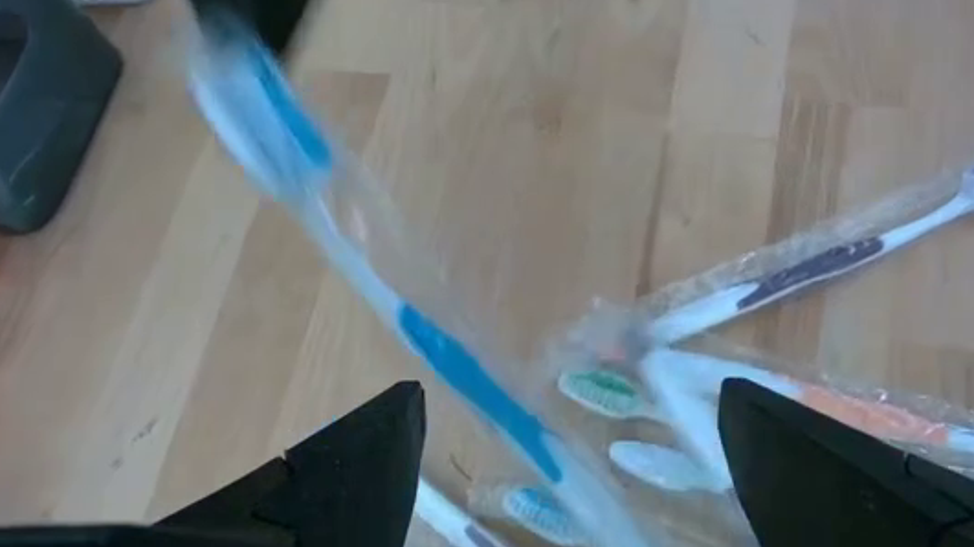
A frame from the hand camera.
If someone wants to set a spoon beside the toothbrush at 241,89 on the side opposite the gripper, which side, left or right, in the camera's view should they use?
=> Left
In a 180-degree rotated copy of this photo, is the gripper to the left of the toothbrush at 241,89?
=> Yes
